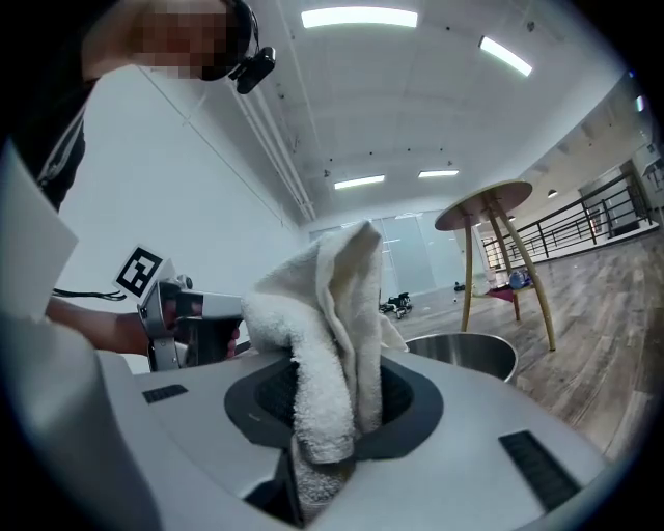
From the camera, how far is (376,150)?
3471 mm

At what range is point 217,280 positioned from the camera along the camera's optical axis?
50.73 inches

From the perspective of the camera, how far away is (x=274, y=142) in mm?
2037

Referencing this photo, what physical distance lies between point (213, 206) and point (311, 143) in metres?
2.859

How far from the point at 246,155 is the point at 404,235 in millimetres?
4252

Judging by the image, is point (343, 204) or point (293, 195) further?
point (343, 204)

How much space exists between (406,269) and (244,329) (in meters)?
4.056

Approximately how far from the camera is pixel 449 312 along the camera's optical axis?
1401mm

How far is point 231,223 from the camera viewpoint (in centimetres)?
162.4

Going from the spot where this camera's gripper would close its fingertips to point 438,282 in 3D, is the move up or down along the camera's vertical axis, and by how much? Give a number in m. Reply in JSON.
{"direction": "down", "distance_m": 0.391}

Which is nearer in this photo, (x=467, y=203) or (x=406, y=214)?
(x=467, y=203)

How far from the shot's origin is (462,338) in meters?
0.258

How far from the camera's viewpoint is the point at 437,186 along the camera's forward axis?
14.504ft

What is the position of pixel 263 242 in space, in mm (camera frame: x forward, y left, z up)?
(2328, 1138, 398)

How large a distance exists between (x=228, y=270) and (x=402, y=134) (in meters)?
4.538

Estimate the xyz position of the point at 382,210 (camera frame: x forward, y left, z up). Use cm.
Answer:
(447.9, -144.3, 174.3)

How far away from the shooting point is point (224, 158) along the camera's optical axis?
1473mm

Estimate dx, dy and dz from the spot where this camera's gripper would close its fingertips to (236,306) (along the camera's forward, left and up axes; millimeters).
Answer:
(70, 119, 3)

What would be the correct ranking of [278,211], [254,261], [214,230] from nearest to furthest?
[214,230], [254,261], [278,211]

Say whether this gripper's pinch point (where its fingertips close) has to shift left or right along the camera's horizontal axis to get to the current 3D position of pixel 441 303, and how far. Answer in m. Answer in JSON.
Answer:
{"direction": "right", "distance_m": 1.549}

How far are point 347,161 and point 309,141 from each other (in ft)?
3.745

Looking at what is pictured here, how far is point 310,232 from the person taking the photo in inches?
179.30

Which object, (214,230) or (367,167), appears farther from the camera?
(367,167)

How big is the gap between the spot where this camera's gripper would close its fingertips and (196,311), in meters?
0.161

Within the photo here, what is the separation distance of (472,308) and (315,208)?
450.7cm

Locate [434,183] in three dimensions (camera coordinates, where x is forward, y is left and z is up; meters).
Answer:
(4.434, -3.395, 2.885)

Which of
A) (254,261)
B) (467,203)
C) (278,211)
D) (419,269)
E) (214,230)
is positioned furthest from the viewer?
(419,269)
